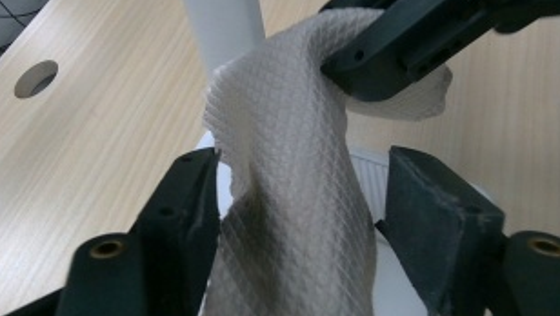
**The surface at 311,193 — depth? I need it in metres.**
About 0.093 metres from the camera.

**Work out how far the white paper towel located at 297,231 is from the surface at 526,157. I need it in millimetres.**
Around 172 millimetres, point to point.

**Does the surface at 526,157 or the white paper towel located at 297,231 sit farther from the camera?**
The surface at 526,157 is the more distant one.

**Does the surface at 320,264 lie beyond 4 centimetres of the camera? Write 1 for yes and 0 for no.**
1

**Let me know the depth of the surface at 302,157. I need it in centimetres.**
I'd say 9.6 centimetres.

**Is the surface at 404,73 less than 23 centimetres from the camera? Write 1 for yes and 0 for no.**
1

